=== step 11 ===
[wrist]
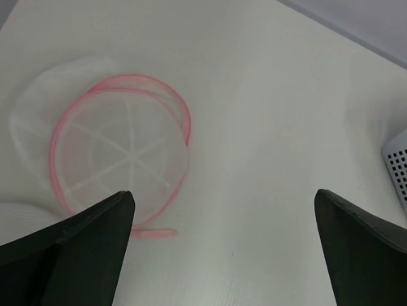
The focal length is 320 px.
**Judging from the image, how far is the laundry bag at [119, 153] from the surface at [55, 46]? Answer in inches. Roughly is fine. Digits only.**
6

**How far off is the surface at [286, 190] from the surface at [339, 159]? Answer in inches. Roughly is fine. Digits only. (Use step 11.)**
5

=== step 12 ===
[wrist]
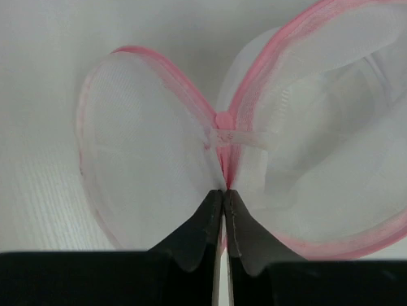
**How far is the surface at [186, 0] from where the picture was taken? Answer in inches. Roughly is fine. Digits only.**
10

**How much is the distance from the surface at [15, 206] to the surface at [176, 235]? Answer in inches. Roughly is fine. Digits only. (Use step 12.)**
9

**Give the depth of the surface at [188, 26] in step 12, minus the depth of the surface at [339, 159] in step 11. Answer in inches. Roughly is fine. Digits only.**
-9

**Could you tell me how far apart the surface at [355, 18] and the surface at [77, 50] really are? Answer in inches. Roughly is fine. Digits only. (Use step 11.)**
19

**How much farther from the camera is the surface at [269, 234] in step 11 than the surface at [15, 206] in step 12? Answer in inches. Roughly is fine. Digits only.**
6

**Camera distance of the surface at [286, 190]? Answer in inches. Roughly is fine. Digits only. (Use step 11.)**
18

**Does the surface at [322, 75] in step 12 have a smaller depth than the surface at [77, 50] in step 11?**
yes

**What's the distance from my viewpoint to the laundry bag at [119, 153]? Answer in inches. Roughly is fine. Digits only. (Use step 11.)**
16

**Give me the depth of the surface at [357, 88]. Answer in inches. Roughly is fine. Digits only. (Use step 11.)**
22

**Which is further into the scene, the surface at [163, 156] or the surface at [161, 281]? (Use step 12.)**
surface at [163, 156]

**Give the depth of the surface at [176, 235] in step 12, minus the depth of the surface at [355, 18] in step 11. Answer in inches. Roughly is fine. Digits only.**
-19

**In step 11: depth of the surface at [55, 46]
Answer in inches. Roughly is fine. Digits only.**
16

